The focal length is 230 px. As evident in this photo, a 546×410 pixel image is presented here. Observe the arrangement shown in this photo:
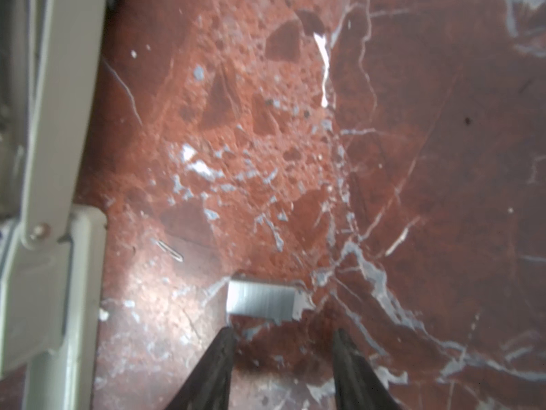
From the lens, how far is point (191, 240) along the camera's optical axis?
9.7cm

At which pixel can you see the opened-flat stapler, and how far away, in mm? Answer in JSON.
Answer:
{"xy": [50, 171], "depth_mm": 74}

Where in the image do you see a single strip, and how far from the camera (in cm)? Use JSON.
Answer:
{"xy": [261, 301], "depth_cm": 9.7}

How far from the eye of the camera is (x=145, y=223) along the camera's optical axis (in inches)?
3.84

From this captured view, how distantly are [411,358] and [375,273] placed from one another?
0.038m

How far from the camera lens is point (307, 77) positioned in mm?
94

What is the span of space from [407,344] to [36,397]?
146 millimetres

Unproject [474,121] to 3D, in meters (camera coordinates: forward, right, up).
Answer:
(0.092, 0.083, 0.032)

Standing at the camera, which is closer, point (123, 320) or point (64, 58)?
point (64, 58)

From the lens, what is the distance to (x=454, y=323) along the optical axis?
3.75 inches

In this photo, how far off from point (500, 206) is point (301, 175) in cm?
8.4

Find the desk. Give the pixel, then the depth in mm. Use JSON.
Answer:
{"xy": [457, 178], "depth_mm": 93}

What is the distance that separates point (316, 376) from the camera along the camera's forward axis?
0.098 m

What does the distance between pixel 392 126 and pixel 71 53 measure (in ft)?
0.380

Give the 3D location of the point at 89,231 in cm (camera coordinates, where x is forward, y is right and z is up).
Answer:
(9.0, -7.0, -0.9)

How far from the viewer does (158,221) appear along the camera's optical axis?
0.319 feet

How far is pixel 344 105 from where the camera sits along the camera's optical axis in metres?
0.093

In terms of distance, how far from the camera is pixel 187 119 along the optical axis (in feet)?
0.313
